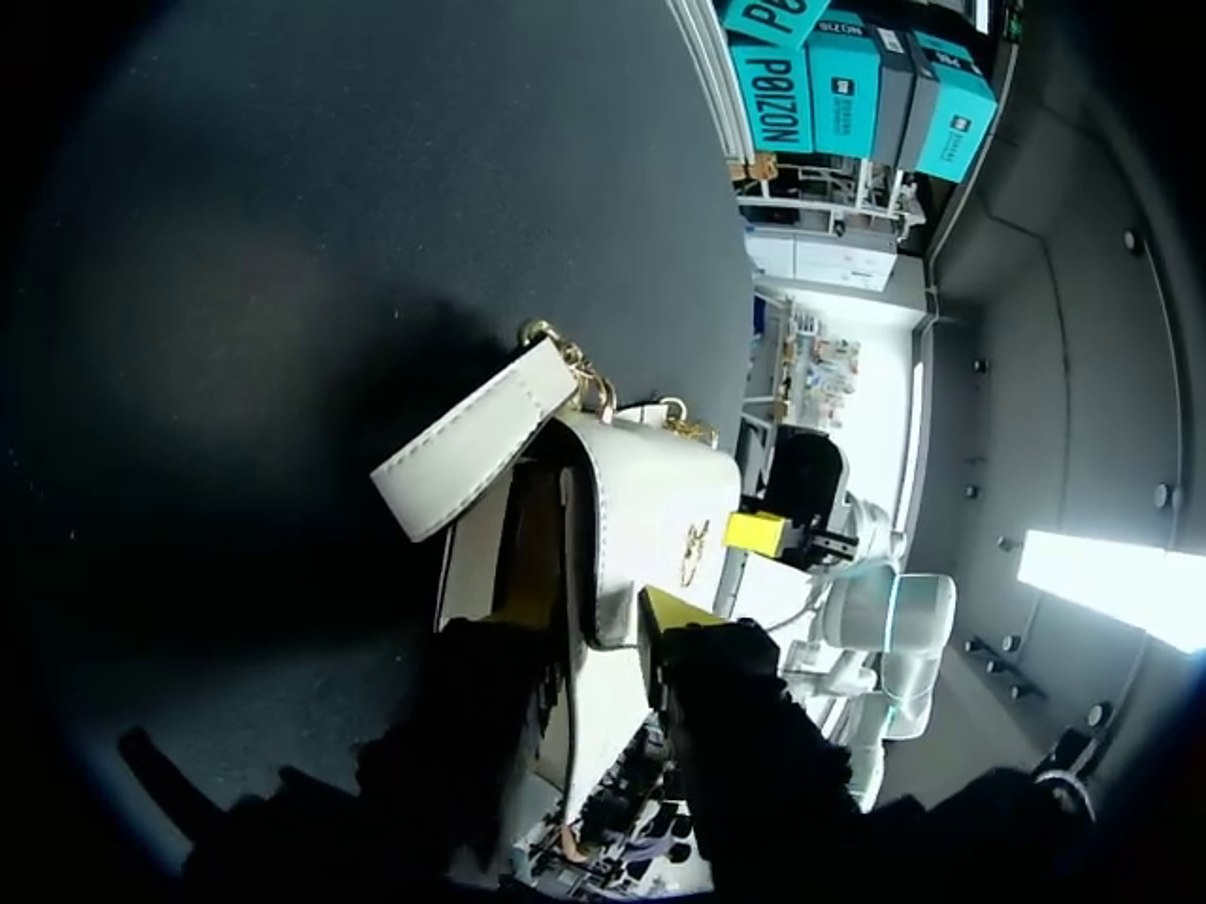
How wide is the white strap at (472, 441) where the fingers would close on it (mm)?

17 mm

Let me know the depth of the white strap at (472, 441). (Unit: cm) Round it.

8 cm

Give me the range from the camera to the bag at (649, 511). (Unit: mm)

130 mm

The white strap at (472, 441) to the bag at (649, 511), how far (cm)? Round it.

7 cm

